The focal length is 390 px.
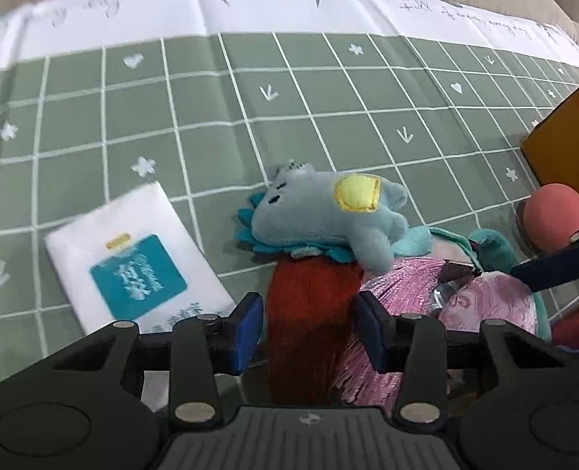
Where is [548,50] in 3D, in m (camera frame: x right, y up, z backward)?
(0.402, 0.283, -0.443)

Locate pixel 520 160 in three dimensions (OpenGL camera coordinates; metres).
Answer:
(0.207, 0.064, -0.293)

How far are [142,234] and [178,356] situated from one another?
10.7cm

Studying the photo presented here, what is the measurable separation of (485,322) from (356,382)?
0.226 feet

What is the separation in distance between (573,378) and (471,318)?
0.102 metres

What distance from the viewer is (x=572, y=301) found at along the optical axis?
0.242 m

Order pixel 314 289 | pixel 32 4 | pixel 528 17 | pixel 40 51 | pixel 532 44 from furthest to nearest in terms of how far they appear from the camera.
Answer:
1. pixel 528 17
2. pixel 532 44
3. pixel 32 4
4. pixel 40 51
5. pixel 314 289

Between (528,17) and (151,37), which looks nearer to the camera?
(151,37)

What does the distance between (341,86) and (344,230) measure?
15.9 centimetres

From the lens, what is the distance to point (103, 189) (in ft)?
0.646

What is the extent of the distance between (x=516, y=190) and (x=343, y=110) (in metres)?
0.158

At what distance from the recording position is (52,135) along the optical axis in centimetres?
20.2

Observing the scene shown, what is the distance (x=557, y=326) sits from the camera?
21.3cm

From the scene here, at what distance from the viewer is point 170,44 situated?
25.5 cm

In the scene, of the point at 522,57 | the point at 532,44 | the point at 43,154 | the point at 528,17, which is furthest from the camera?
the point at 528,17

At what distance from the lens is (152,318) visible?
15.9 cm

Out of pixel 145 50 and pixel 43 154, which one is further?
pixel 145 50

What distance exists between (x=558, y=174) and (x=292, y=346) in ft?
0.889

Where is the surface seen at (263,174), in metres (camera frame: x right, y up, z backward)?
(-0.015, 0.036, -0.225)

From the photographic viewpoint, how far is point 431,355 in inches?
3.03

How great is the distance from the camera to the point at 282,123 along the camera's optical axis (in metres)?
0.245

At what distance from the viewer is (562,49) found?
46.9cm

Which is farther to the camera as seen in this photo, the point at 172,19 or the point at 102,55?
the point at 172,19
